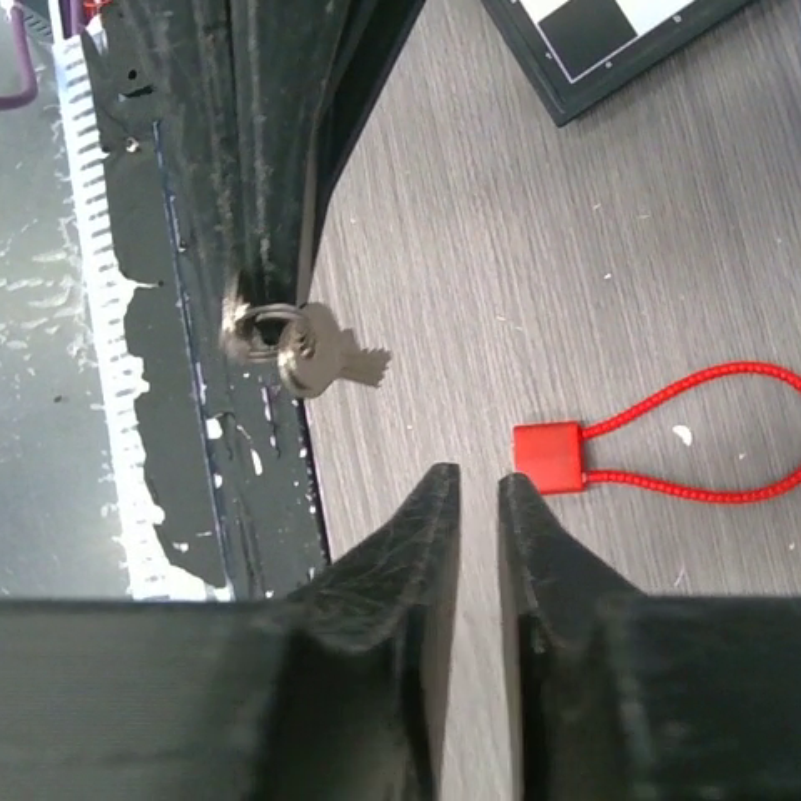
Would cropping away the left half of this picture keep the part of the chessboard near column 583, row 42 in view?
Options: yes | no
yes
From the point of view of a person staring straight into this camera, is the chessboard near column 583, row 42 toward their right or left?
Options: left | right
left
